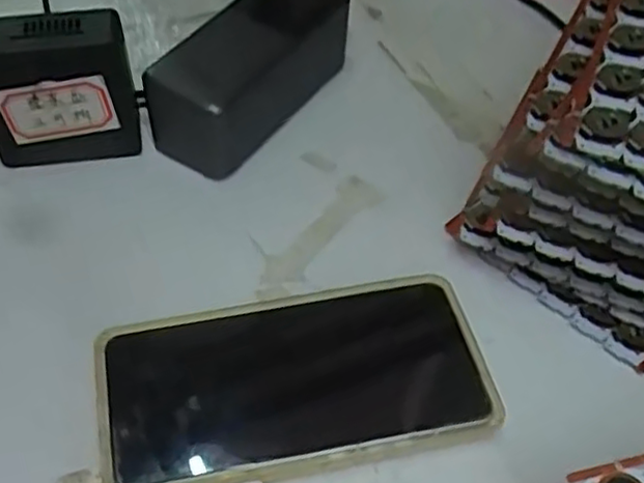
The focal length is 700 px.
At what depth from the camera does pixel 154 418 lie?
33.2 cm

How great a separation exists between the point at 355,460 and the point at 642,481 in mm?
105

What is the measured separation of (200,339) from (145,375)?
0.032 m

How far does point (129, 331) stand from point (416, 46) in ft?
0.934

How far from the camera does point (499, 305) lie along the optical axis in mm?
349

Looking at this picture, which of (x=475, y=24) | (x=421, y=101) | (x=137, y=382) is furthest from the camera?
(x=475, y=24)

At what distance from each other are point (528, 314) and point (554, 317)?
0.012 m

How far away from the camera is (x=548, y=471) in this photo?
0.298 metres

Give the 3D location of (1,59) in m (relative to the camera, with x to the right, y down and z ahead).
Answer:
(-0.155, -0.088, 0.338)

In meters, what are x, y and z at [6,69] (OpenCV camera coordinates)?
(-0.153, -0.083, 0.339)

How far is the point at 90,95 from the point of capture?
359 millimetres

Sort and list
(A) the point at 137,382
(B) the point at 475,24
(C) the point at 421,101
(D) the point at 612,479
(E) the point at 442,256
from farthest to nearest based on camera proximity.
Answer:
(B) the point at 475,24 > (C) the point at 421,101 > (E) the point at 442,256 > (A) the point at 137,382 > (D) the point at 612,479

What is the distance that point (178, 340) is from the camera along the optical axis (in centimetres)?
31.7

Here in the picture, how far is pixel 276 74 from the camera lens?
0.392 metres

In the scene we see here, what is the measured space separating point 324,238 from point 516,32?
22.6cm

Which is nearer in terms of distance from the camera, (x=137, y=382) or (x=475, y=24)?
(x=137, y=382)

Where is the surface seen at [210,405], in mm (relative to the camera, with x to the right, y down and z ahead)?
(-55, 81, 338)

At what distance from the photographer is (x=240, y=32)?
1.277ft

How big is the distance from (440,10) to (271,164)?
195 mm

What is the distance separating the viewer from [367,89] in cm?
44.4

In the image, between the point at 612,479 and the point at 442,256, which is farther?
the point at 442,256

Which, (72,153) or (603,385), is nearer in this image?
(603,385)

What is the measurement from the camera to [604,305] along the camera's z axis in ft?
1.101
